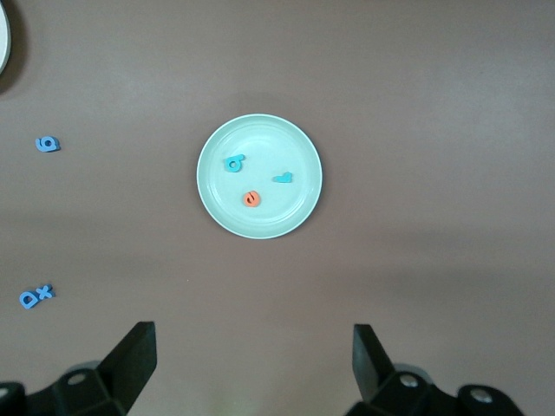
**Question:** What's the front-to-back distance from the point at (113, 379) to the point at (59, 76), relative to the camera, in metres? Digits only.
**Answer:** 0.428

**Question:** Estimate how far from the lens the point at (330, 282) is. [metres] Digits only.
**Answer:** 0.583

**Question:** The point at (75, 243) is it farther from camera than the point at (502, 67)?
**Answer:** yes

